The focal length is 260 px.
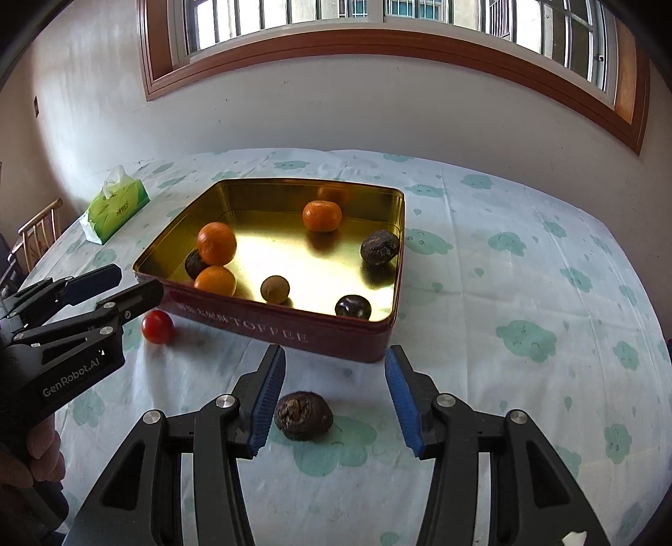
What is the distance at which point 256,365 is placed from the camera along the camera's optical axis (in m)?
0.183

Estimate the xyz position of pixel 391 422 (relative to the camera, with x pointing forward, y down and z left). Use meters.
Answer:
(0.152, 0.091, -0.037)

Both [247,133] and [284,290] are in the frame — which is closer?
[284,290]

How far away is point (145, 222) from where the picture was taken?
0.342 m

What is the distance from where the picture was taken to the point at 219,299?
0.167 meters

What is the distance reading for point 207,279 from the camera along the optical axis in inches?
7.86

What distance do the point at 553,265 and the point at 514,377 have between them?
0.194 metres

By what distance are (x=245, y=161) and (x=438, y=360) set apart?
19.78 inches

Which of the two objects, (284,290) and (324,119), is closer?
(284,290)

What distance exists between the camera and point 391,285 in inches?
9.20

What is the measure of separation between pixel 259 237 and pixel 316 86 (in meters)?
0.465

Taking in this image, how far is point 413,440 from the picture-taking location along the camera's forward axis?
6.6 centimetres

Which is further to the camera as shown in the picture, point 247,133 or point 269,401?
point 247,133

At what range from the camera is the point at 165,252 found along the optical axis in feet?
0.766

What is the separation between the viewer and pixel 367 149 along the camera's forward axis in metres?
0.571

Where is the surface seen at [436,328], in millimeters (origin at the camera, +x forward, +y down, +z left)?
(200, 36, -84)

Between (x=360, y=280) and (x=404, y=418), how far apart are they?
169 mm

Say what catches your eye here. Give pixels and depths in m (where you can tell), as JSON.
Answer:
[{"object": "dark wrinkled fruit", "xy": [303, 416], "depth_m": 0.139}, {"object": "red tomato", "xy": [158, 327], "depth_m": 0.179}, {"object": "red toffee tin", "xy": [336, 342], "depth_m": 0.171}, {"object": "green tissue pack", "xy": [116, 209]}, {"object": "wooden chair", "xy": [38, 239]}]
